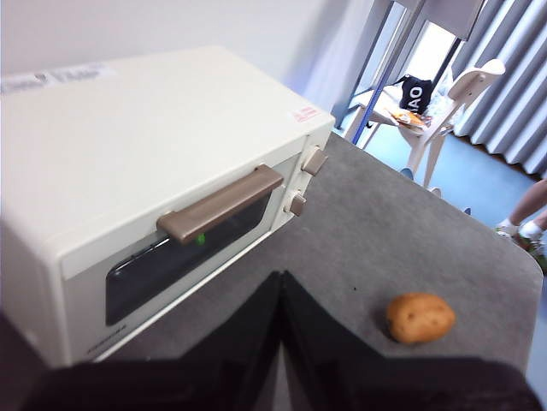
End to end, the brown potato located at (x=420, y=317) spans about 87 millimetres.
Between the chair located at (x=466, y=86) and the brown potato located at (x=420, y=317), the one that comes first in depth is the brown potato.
The segment joining the oven located at (x=170, y=163) and the chair located at (x=466, y=86) has a length of 1607 millimetres.
Seen from the camera, the oven located at (x=170, y=163) lies at a depth of 327 millimetres.
